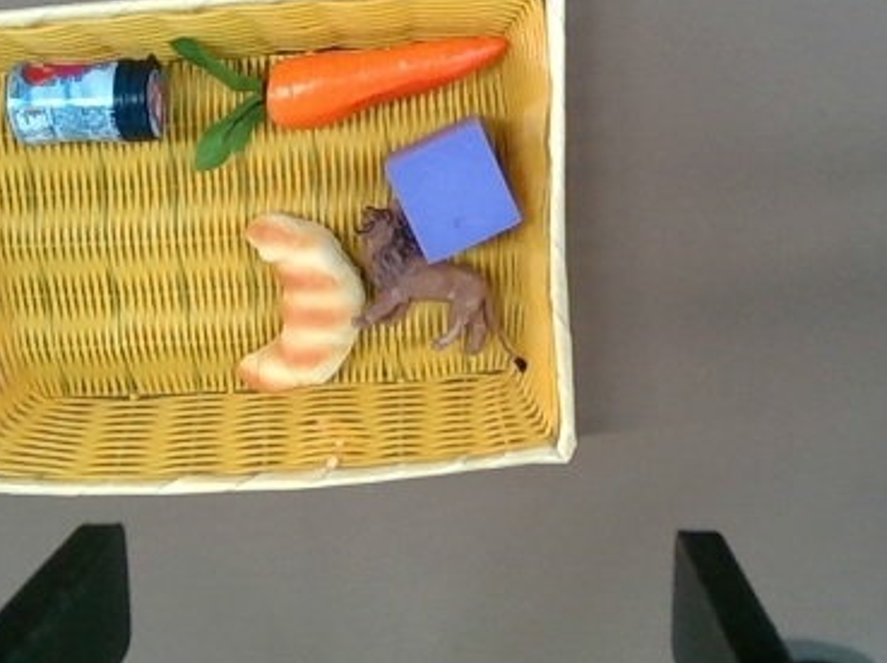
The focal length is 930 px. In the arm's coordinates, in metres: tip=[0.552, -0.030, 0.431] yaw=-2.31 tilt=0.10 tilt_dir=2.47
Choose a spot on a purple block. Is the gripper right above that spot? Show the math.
Purple block: pixel (448, 178)
Where the gripper would land: (441, 179)
Error right in the image ≈ 0.004 m
Error up in the image ≈ 0.001 m
Image right, in the arm's axes = (cos(yaw), sin(yaw)) = (cos(-2.31), sin(-2.31)) = (-0.674, -0.739)
Image up, in the arm's axes = (-sin(yaw), cos(yaw)) = (0.739, -0.674)
Move = error right × image right + error up × image up = 0.004 × (-0.674, -0.739) + 0.001 × (0.739, -0.674) = (-0.002, -0.004) m
New position = tip + move = (0.552, -0.030) + (-0.002, -0.004) = (0.550, -0.034) m
Length of the move = √((-0.002)² + (-0.004)²) = 0.004 m
Lined up (within 0.02 m)? 0.004 < 0.02, so yes
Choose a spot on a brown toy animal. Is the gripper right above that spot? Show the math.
Brown toy animal: pixel (405, 279)
Where the gripper would land: (441, 179)
Error right in the image ≈ -0.024 m
Error up in the image ≈ -0.066 m
Image right, in the arm's axes = (cos(yaw), sin(yaw)) = (cos(-2.31), sin(-2.31)) = (-0.674, -0.739)
Image up, in the arm's axes = (-sin(yaw), cos(yaw)) = (0.739, -0.674)
Move = error right × image right + error up × image up = -0.024 × (-0.674, -0.739) + (-0.066) × (0.739, -0.674) = (-0.033, 0.062) m
New position = tip + move = (0.552, -0.030) + (-0.033, 0.062) = (0.519, 0.032) m
Length of the move = √((-0.033)² + 0.062²) = 0.070 m
Lined up (within 0.02 m)? 0.070 ≥ 0.02, so no
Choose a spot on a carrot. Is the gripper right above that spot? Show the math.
Carrot: pixel (313, 90)
Where the gripper would land: (441, 179)
Error right in the image ≈ -0.072 m
Error up in the image ≈ 0.049 m
Image right, in the arm's axes = (cos(yaw), sin(yaw)) = (cos(-2.31), sin(-2.31)) = (-0.674, -0.739)
Image up, in the arm's axes = (-sin(yaw), cos(yaw)) = (0.739, -0.674)
Move = error right × image right + error up × image up = -0.072 × (-0.674, -0.739) + 0.049 × (0.739, -0.674) = (0.085, 0.020) m
New position = tip + move = (0.552, -0.030) + (0.085, 0.020) = (0.637, -0.010) m
Length of the move = √(0.085² + 0.020²) = 0.087 m
Lined up (within 0.02 m)? 0.087 ≥ 0.02, so no
